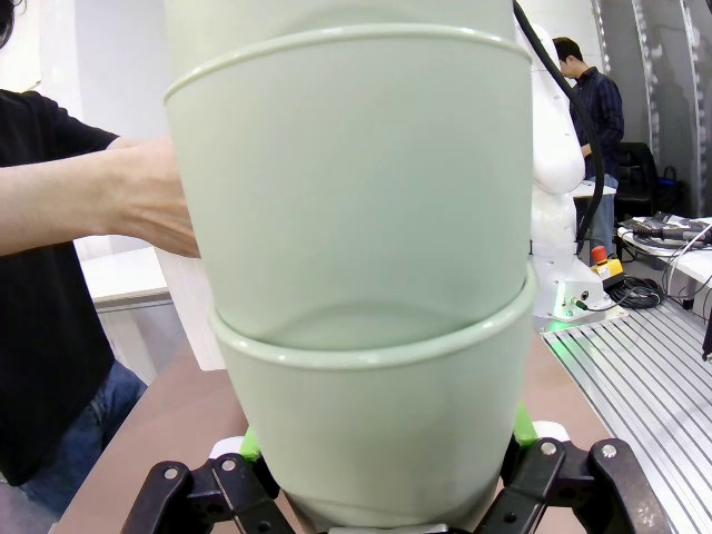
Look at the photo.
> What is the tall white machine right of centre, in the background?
It looks like a white robot arm.
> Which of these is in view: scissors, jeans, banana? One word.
Jeans
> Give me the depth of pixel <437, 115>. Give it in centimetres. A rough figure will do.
5 cm.
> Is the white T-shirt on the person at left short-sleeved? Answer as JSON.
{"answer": "The T-shirt is short-sleeved, but it is black, not white."}
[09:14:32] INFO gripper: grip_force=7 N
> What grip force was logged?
The logged grip force was 7 N.
